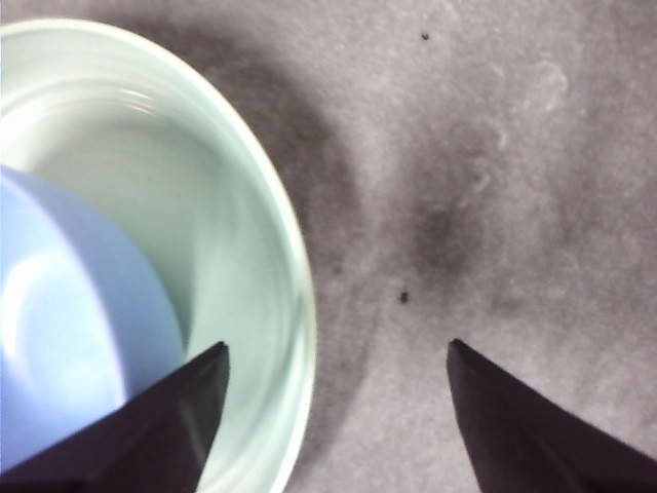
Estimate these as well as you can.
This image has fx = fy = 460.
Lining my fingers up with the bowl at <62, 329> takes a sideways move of 10.7 cm to the left.
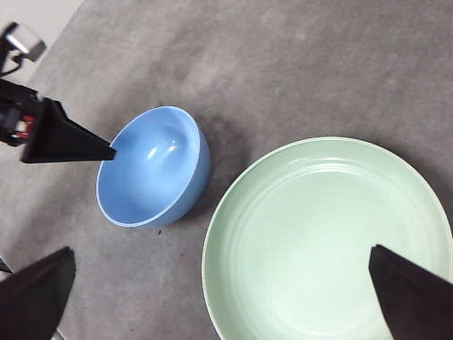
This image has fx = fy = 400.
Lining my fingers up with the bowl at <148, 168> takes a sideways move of 8.7 cm to the left.
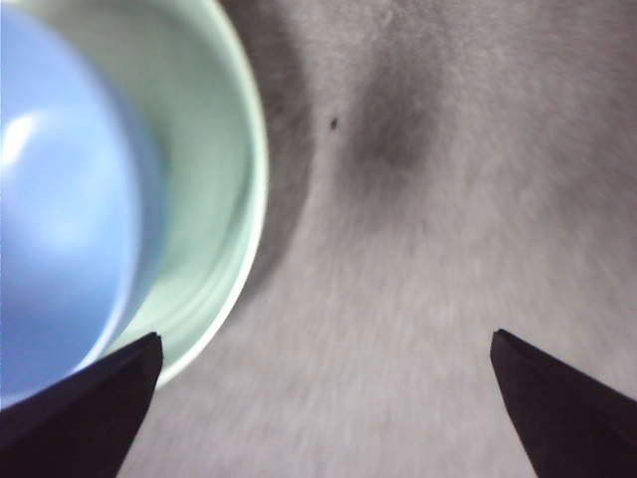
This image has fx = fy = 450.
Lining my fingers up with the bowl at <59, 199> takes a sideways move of 12.4 cm to the left.
